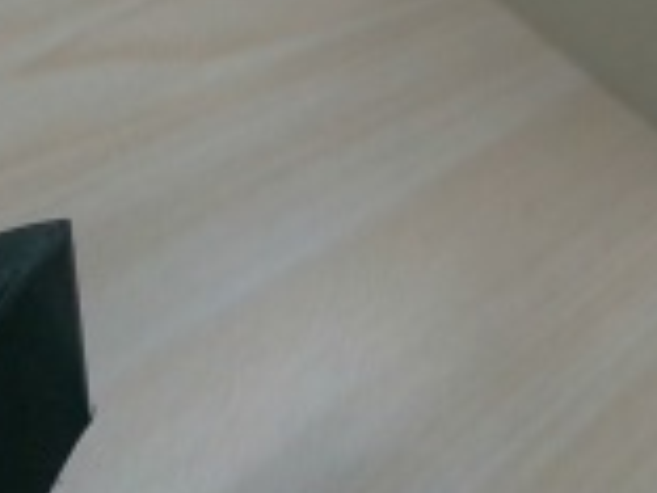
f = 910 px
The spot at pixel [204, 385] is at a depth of 6.1 inches.
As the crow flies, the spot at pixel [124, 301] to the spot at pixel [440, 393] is 2.3 inches.
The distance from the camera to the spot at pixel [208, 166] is 7.1 inches.
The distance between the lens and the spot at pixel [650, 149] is 8.0 inches.
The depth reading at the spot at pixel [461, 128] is 7.8 inches.
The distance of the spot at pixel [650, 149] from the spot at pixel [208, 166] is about 3.9 inches.
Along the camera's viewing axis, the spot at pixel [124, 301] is 6.3 inches out.
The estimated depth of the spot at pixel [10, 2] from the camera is 7.9 inches.
